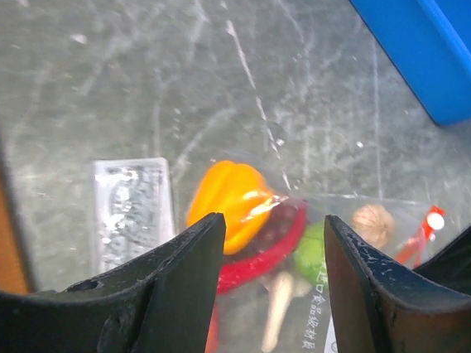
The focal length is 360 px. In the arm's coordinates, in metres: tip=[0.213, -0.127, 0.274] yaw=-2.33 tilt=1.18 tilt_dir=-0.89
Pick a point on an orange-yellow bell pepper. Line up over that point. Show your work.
Orange-yellow bell pepper: pixel (233, 192)
Spot straight below the gripper: (209, 252)
Error right in the picture: about 0.011 m
Error up in the picture: about 0.052 m
Picture right, in the arm's axes = (cos(yaw), sin(yaw)) = (cos(-2.33), sin(-2.33)) = (-0.688, -0.725)
Picture up, in the arm's axes = (-sin(yaw), cos(yaw)) = (0.725, -0.688)
Move = error right * picture right + error up * picture up = 0.011 * (-0.688, -0.725) + 0.052 * (0.725, -0.688) = (0.030, -0.044) m
Goal = tip + move = (0.213, -0.127) + (0.030, -0.044) = (0.243, -0.171) m
Distance to move = sqrt(0.030^2 + (-0.044)^2) = 0.053 m
Lined up to begin with (within 0.02 m)? 0.053 >= 0.02, so no
